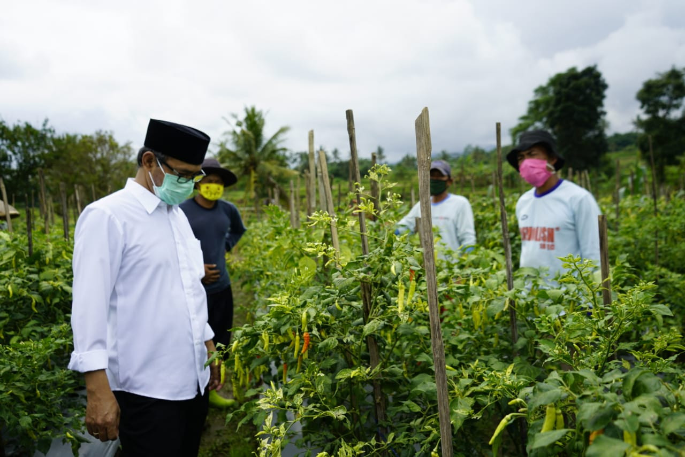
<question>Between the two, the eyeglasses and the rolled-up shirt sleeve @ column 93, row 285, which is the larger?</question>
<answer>The rolled-up shirt sleeve.</answer>
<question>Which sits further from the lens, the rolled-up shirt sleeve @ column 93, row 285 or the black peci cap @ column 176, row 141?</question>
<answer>The black peci cap.</answer>
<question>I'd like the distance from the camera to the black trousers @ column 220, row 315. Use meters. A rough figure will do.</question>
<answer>2.9 m.</answer>
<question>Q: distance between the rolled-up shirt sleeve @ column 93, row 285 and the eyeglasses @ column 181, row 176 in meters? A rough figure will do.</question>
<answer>0.5 m.</answer>
